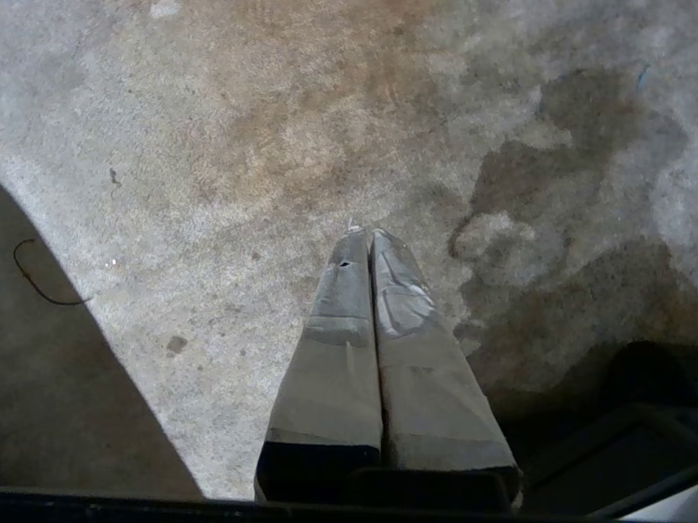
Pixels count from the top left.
measured depth of the point at [179, 328] - 51.0 centimetres
the point at [587, 282] distance from lens - 50.9 centimetres
distance camera to the point at [390, 35] - 45.0 centimetres
